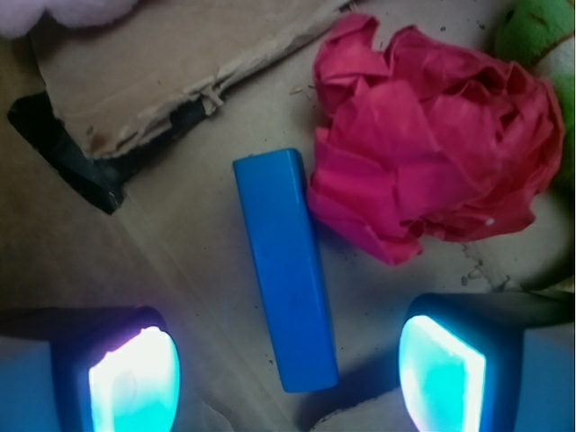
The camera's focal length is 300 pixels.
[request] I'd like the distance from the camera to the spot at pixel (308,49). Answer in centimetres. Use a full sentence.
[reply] Measured from the camera, the spot at pixel (308,49) is 9.4 centimetres away.
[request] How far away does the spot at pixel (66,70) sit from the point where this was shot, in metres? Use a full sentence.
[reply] Relative to the camera, the spot at pixel (66,70) sits at a depth of 0.098 metres.
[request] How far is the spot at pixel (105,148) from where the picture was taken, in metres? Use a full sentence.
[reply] The spot at pixel (105,148) lies at roughly 0.078 metres from the camera.
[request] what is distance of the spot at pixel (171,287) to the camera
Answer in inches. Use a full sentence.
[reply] The depth of the spot at pixel (171,287) is 4.3 inches.
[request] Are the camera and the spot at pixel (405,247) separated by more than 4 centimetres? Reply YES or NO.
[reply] YES
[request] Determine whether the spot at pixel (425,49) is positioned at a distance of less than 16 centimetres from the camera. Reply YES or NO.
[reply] YES
